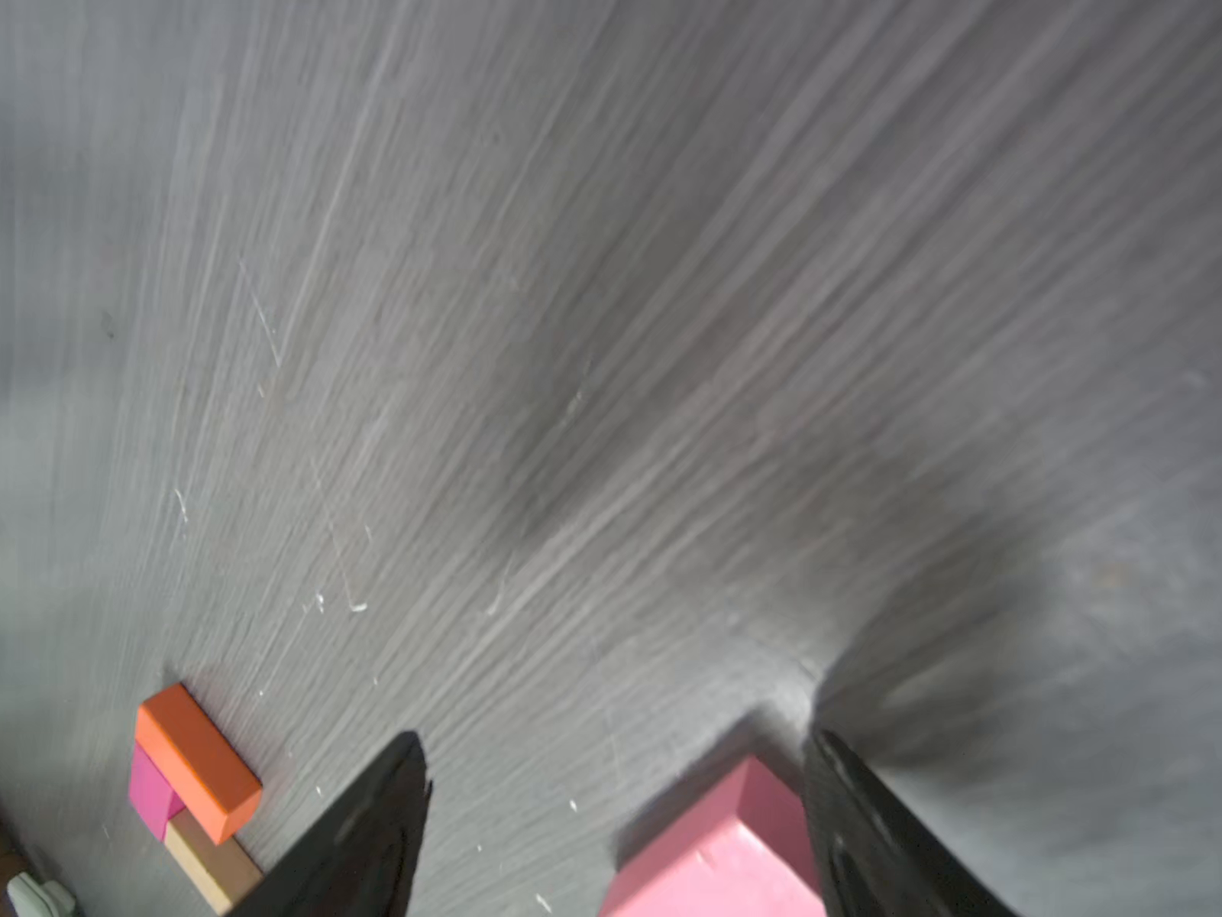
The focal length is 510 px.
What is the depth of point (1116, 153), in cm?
6.1
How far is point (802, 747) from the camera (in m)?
0.101
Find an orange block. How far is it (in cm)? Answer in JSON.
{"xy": [220, 791], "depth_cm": 20.8}
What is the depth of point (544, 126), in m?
0.091
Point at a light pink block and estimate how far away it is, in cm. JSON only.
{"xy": [729, 864], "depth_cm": 10.0}
